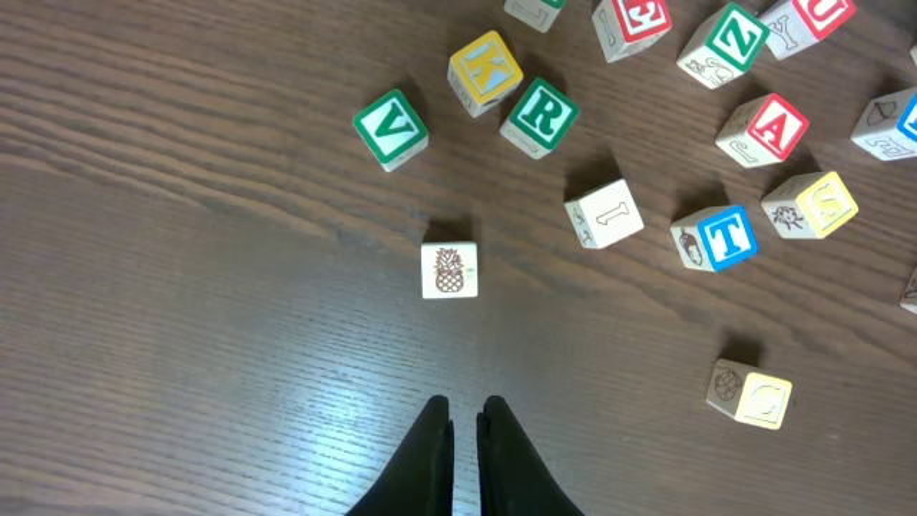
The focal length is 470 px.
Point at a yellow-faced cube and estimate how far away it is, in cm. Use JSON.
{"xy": [485, 72], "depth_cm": 24.7}
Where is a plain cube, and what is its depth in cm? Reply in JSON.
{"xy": [606, 220], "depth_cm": 25.8}
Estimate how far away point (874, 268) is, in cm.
30.6
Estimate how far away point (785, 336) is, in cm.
30.3
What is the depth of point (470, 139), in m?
0.280
